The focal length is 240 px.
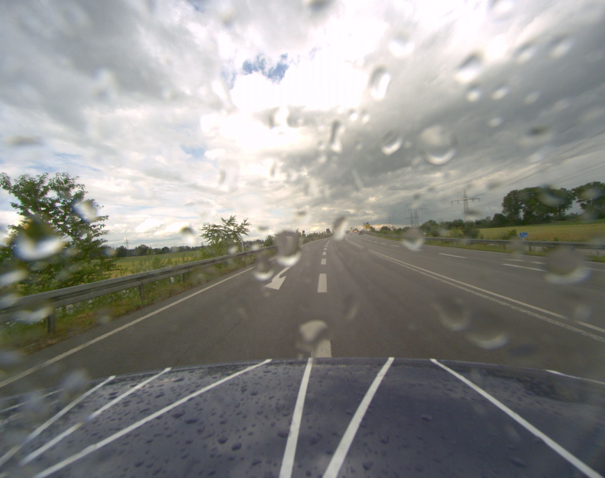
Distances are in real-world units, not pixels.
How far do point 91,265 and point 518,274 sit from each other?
18.2 metres

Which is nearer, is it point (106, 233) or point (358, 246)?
point (106, 233)

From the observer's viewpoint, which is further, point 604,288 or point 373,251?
point 373,251

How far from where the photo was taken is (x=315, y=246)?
3039 cm

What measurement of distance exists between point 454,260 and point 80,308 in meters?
14.4

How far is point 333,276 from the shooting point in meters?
9.23

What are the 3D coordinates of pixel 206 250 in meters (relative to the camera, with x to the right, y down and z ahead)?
(-8.74, 1.07, 22.38)

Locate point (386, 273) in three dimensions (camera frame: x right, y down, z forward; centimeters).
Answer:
(341, 140, 940)

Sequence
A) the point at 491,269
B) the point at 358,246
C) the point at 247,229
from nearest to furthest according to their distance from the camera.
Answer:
1. the point at 491,269
2. the point at 358,246
3. the point at 247,229

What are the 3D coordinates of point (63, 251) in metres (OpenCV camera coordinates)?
(-10.14, 0.52, 10.57)

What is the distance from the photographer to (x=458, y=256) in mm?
14648

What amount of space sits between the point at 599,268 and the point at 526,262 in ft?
7.29

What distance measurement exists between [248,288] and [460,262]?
34.3 ft

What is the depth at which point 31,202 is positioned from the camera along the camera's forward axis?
9841 mm

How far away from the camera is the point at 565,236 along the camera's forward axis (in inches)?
1332

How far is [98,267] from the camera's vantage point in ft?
38.8

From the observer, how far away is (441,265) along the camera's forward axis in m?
10.9

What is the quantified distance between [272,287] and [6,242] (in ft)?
36.5

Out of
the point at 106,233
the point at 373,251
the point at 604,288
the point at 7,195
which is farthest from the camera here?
the point at 373,251

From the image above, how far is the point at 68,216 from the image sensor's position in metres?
11.0

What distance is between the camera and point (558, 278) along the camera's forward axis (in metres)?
7.31

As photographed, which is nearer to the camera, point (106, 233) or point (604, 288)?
point (604, 288)

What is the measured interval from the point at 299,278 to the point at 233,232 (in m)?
23.4
